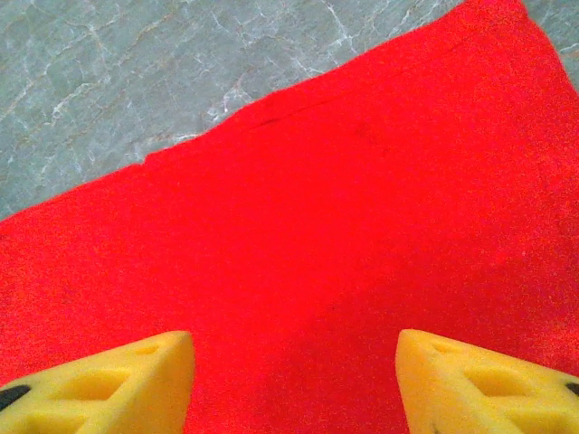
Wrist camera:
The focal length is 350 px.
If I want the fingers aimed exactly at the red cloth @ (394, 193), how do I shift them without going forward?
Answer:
0.045 m to the right; 0.012 m up.
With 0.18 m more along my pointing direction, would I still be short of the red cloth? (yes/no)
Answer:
No.
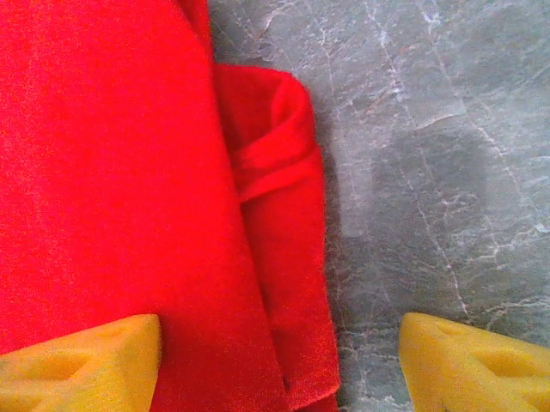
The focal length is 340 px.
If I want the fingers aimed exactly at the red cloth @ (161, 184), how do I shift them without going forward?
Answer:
0.035 m to the left; 0.034 m up.
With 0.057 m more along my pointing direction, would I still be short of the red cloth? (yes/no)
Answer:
No.
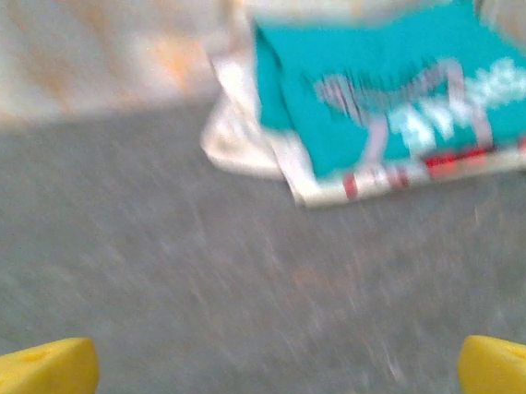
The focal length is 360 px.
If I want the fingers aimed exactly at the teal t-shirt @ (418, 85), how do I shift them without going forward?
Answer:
0.124 m to the right; 0.040 m up.
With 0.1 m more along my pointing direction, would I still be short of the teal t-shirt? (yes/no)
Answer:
Yes.
